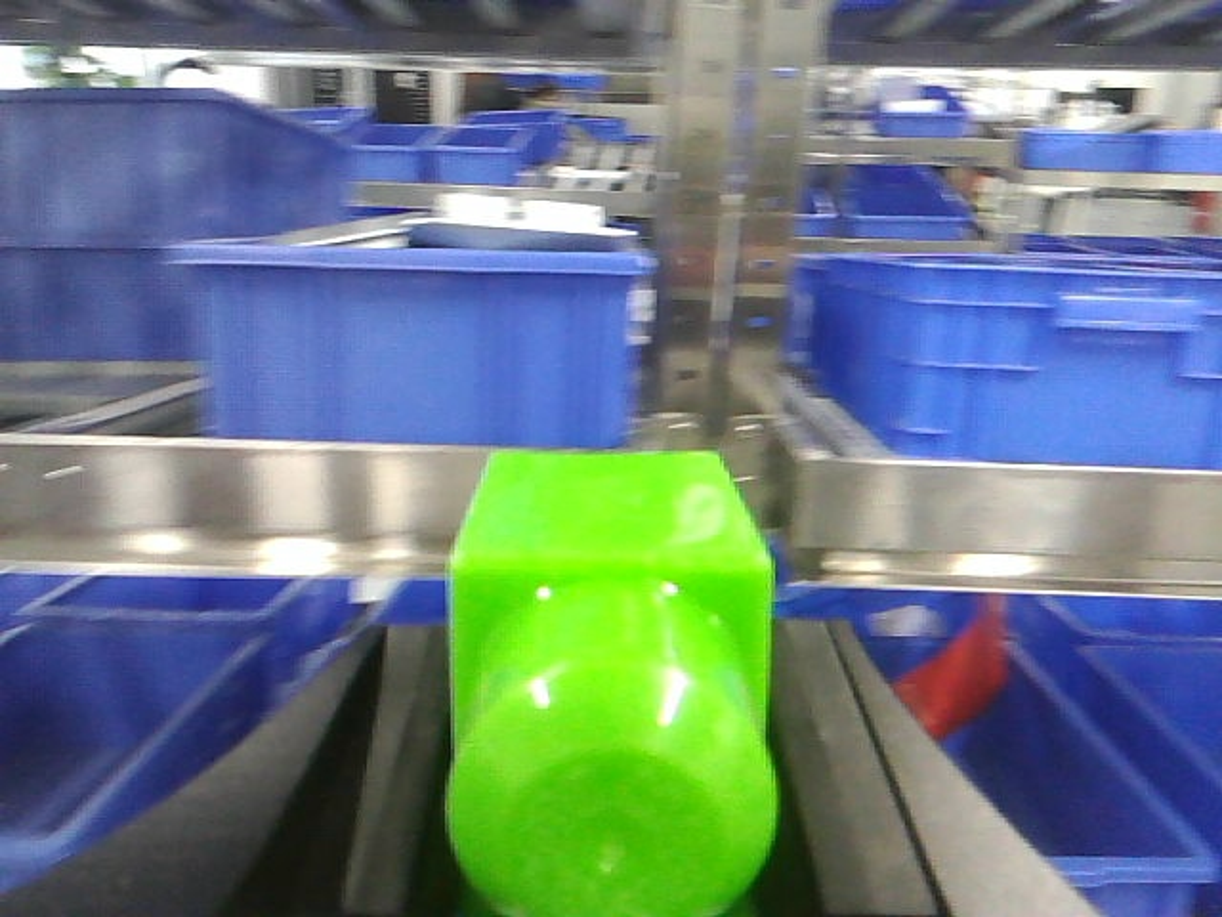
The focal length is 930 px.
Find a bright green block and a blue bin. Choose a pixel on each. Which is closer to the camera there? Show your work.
Bright green block: at (613, 784), depth ≈ 8.1 cm
Blue bin: at (392, 344), depth ≈ 70.6 cm
Compare the depths: 8.1 < 70.6
Closer to the camera: bright green block
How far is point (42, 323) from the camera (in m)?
1.007
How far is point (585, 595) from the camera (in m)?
0.091
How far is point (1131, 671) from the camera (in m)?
1.122
